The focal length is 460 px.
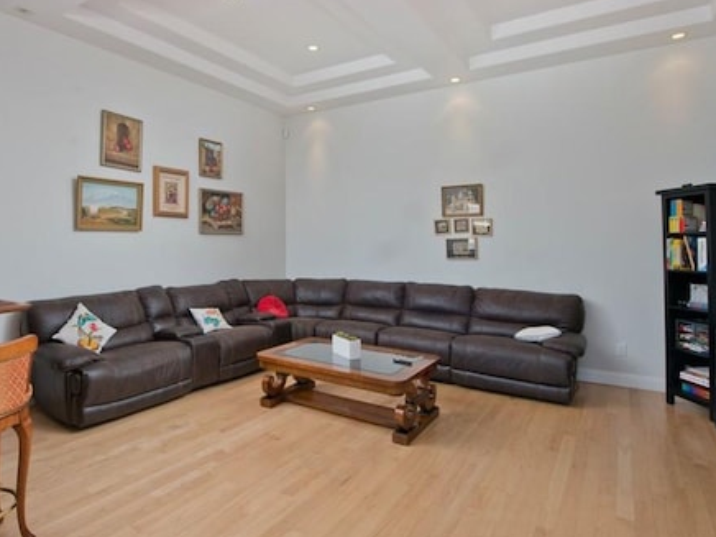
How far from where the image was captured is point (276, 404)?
145 inches

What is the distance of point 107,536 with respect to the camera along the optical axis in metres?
1.97

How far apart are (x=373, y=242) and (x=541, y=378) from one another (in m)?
2.64

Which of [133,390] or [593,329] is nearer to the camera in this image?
[133,390]

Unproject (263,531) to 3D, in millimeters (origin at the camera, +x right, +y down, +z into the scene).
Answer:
(-438, 1205, 2074)

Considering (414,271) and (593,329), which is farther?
(414,271)

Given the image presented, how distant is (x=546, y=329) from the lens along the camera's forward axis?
427 cm

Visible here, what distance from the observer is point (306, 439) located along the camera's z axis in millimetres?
3088

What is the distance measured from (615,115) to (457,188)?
154 centimetres

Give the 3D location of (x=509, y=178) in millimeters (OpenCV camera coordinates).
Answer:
(1546, -933, 5016)

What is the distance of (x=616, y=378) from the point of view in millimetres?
4572

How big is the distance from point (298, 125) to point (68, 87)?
307 centimetres

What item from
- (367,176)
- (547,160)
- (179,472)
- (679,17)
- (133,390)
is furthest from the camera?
(367,176)

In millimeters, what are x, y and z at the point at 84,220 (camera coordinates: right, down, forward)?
(-2429, -424, 3902)

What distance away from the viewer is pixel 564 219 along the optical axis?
15.7 feet

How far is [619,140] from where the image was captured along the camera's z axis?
4544 mm

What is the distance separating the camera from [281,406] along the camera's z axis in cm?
369

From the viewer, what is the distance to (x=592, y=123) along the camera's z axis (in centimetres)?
465

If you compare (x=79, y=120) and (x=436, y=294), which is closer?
(x=79, y=120)

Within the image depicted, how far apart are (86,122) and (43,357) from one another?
2074 millimetres

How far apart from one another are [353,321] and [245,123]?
2.79 meters

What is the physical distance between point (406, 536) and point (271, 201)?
4.82 meters

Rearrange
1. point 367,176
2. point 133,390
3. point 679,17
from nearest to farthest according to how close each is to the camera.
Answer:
point 133,390 < point 679,17 < point 367,176
